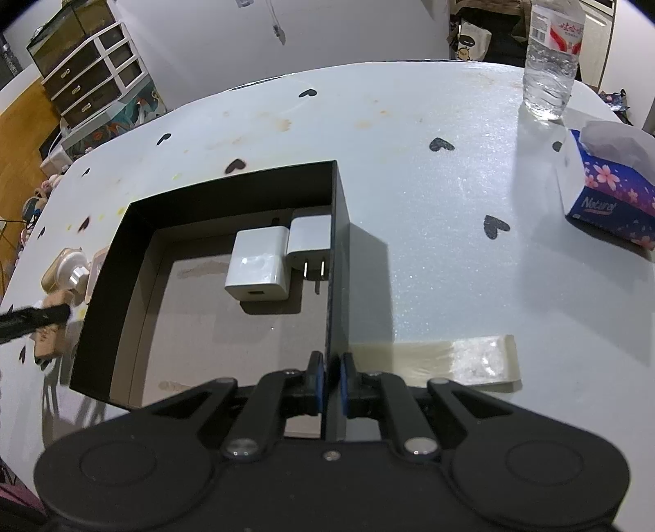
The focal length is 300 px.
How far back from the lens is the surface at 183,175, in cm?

34.9 cm

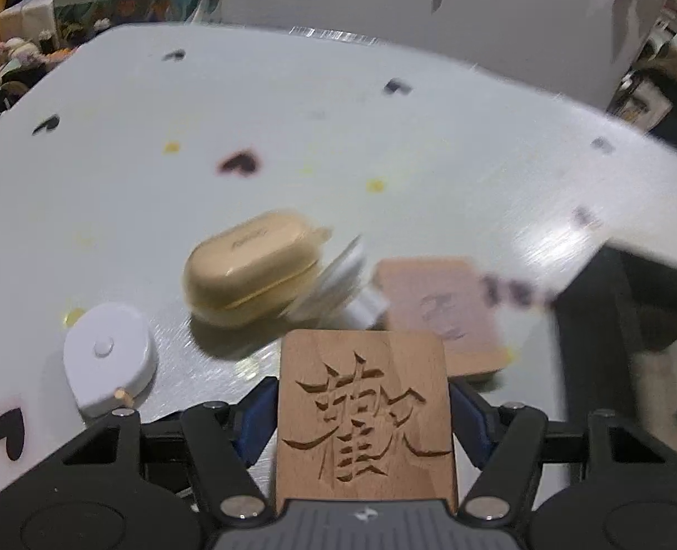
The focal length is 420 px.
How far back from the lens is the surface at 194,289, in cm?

19.3 cm

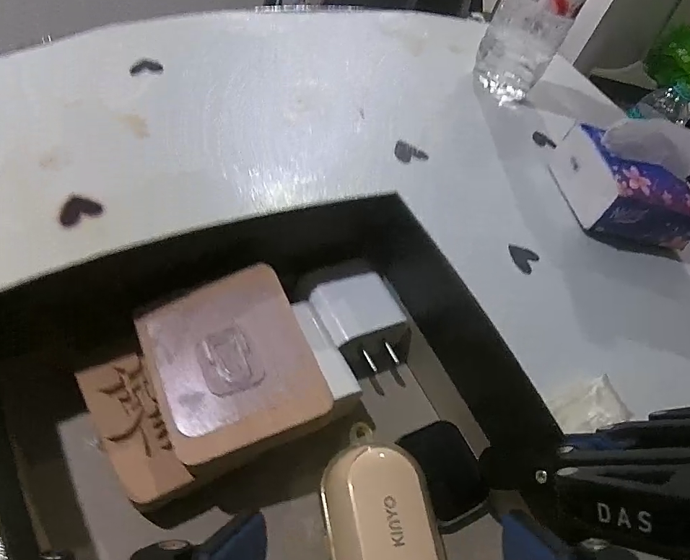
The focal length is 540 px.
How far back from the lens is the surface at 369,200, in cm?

25.0 cm

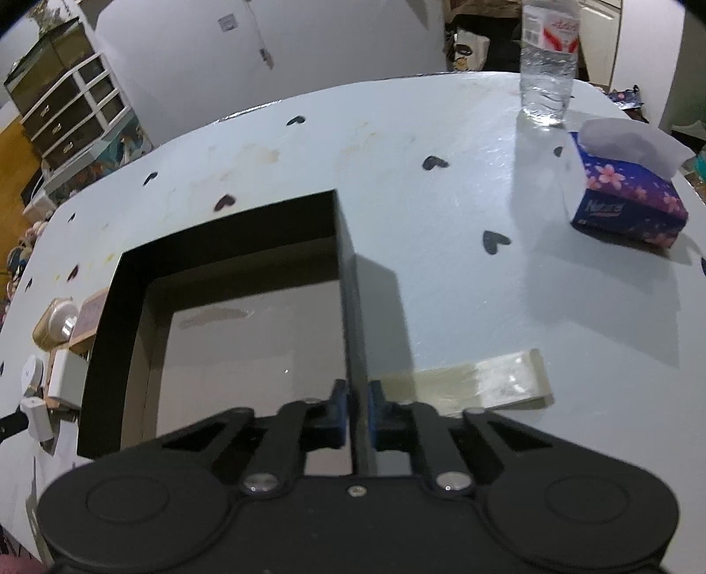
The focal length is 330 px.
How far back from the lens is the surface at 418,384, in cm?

20.7 cm

